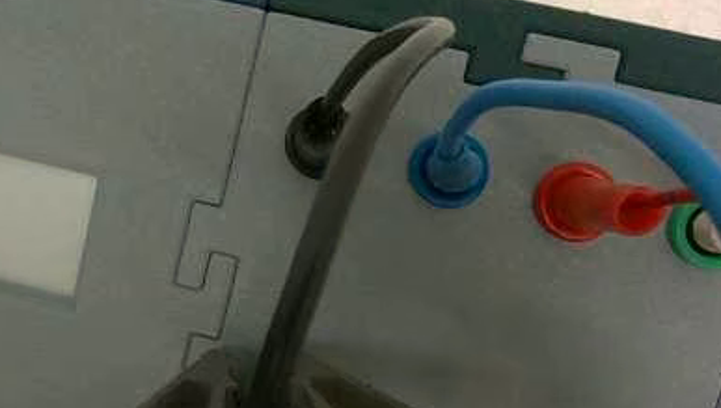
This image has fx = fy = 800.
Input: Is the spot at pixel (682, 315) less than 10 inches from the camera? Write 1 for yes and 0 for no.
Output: 1
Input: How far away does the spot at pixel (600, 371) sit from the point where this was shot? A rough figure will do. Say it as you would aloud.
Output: Six inches
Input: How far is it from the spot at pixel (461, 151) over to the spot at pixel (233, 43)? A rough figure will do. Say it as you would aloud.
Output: Two inches
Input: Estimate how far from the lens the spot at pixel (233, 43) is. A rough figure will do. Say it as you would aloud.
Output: Six inches
